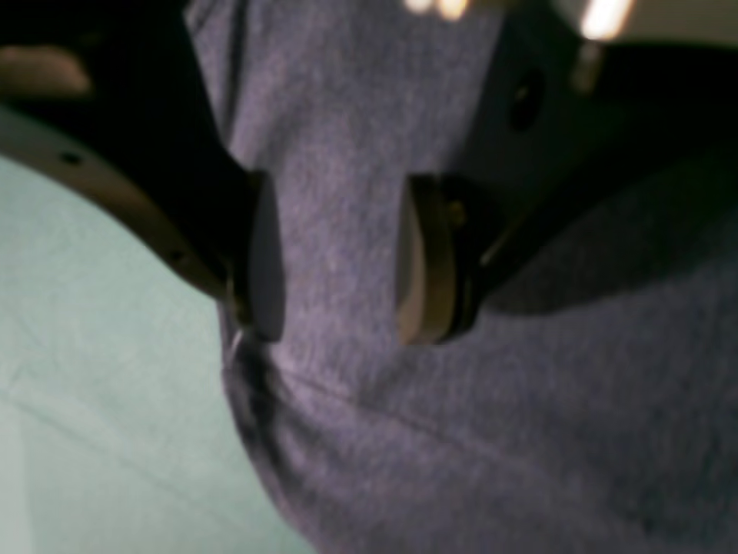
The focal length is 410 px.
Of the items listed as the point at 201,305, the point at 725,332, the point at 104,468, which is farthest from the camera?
the point at 104,468

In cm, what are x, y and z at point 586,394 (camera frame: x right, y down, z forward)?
(6.1, 3.3, 12.1)

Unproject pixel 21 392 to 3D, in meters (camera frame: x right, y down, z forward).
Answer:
(-0.240, 0.080, 0.273)

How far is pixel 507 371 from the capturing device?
129mm

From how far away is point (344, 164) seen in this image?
0.143 meters

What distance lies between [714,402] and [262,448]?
6.02 inches

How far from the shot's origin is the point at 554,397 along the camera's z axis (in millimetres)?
125

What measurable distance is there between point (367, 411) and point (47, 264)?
21.7 cm

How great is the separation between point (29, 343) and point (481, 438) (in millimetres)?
287

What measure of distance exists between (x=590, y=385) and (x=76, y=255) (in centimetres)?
25.2

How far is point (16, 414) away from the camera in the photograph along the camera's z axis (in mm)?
280

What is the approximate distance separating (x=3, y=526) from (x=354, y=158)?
16.65 inches

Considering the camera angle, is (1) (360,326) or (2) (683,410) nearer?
(2) (683,410)

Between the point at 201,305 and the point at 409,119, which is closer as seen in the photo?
the point at 409,119

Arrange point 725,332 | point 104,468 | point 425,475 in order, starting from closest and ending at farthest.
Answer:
point 725,332, point 425,475, point 104,468

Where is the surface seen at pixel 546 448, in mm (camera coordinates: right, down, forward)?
(53, 51, 128)

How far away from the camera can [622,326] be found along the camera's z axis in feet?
0.378

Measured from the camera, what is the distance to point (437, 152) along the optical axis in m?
0.129

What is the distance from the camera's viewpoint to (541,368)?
4.93 inches

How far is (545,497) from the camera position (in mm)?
129

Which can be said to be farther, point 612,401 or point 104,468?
point 104,468

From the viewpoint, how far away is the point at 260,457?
176 millimetres

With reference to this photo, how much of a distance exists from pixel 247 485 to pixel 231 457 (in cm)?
1.4
